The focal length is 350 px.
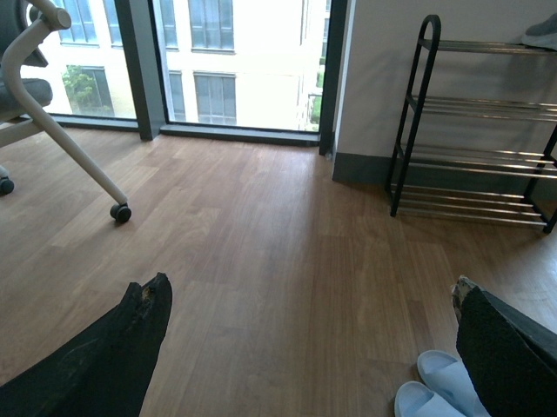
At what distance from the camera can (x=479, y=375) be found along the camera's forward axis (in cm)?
8.7

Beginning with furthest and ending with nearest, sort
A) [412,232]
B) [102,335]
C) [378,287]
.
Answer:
1. [412,232]
2. [378,287]
3. [102,335]

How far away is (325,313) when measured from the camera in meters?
0.737

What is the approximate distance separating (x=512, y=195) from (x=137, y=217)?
1221 mm

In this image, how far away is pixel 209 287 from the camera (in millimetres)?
779

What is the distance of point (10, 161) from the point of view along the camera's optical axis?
4.102 feet

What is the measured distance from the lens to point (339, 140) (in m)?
1.216

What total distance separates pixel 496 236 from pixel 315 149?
0.788 meters

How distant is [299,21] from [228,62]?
0.367 metres

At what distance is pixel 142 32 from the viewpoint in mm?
1406

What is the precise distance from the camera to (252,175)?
4.204ft

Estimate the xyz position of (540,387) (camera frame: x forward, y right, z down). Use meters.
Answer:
(0.070, 0.053, 0.035)

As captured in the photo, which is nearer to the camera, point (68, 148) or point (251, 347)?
point (251, 347)

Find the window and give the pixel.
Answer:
(227, 61)

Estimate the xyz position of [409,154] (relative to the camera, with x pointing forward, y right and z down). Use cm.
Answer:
(101.0, 38.1, -17.3)

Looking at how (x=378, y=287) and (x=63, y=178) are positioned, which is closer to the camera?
(x=378, y=287)

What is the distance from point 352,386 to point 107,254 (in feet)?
2.105

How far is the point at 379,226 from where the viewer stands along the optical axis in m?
1.033
